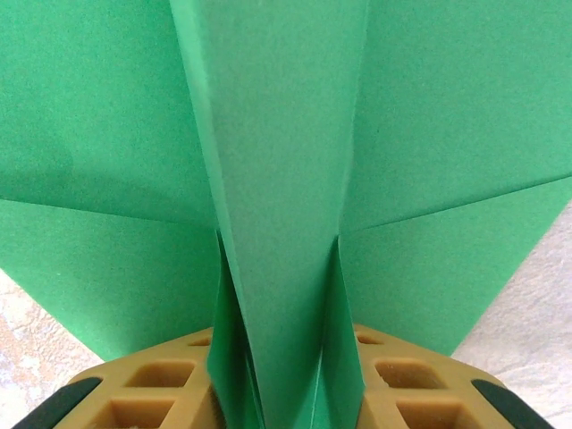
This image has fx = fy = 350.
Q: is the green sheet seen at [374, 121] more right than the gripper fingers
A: yes
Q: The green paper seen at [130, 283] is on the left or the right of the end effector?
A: left
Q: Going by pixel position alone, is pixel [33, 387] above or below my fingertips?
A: below
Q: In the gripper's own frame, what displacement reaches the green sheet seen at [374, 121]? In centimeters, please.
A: right by 2.0, up by 5.5 and forward by 1.4
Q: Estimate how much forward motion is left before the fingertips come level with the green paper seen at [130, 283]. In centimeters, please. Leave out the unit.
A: 0.8
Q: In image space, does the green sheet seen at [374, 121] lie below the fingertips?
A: no
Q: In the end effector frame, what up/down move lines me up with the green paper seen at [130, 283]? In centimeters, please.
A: up by 1.2
